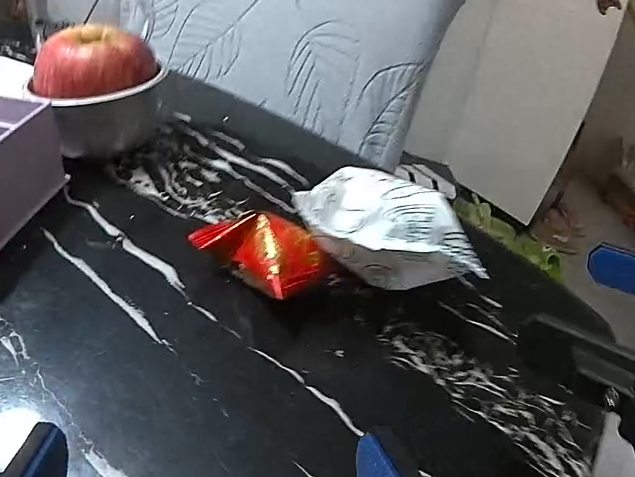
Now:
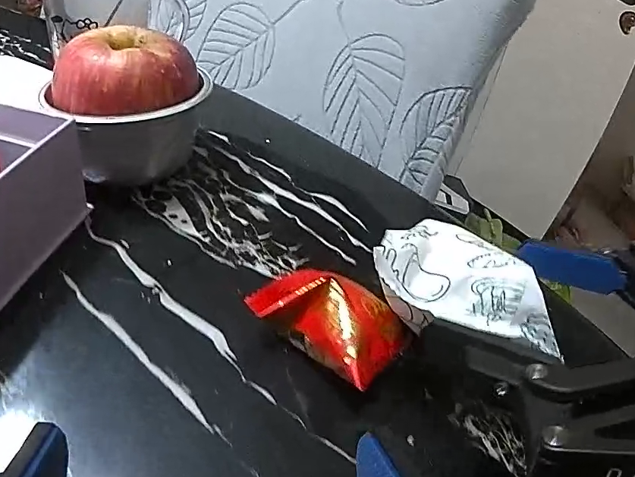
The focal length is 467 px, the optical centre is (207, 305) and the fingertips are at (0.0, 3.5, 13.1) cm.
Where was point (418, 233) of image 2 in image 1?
[336, 178]
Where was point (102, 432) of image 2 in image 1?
[76, 352]
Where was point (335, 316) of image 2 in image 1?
[261, 243]
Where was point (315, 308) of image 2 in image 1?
[248, 240]
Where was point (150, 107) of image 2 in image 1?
[113, 90]
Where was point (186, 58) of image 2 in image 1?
[145, 49]
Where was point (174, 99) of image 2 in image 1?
[133, 82]
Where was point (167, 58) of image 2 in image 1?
[127, 48]
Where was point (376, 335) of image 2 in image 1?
[300, 258]
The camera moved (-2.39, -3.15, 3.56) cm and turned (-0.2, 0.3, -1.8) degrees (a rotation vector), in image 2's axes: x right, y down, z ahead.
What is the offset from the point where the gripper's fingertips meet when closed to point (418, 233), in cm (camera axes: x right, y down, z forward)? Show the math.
Match in image 1: (336, 178)
Lens distortion: too large to triangulate
Estimated depth: about 17.1 cm
Right of the camera: about 8.4 cm
Down from the camera: about -2.8 cm
Offset = (right, down, depth) - fingertips = (8.4, -2.8, 17.1) - (0.0, 3.5, 13.1) = (8.4, -6.3, 4.0) cm
Between the fingers? no
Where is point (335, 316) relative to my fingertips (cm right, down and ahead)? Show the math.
Match in image 1: (261, 243)
Lens distortion: small
With the camera's turn undone = (261, 243) rotated by (0.2, -0.3, 1.8) degrees = (260, 243)
Parallax in x = 260 - 335 = -75 px
Pixels from centre = 260 - 207 = 53 px
Depth = (focal length * move right - pixels from centre * move ahead) / parallax = (467 * (-2.39) - 53 * 3.56) / (-75) = (-1116.13 - 188.68) / (-75) = -1304.81 / (-75) = 17.4 cm
Right of the camera = (x - centre x) * depth / focal length = (335 - 207) * 17.4 / 467 = 4.8 cm
Down from the camera = (y - centre y) * depth / focal length = (316 - 305) * 17.4 / 467 = 0.4 cm
Offset = (right, down, depth) - fingertips = (4.8, 0.4, 17.4) - (0.0, 3.5, 13.1) = (4.8, -3.1, 4.3) cm
Between the fingers? no
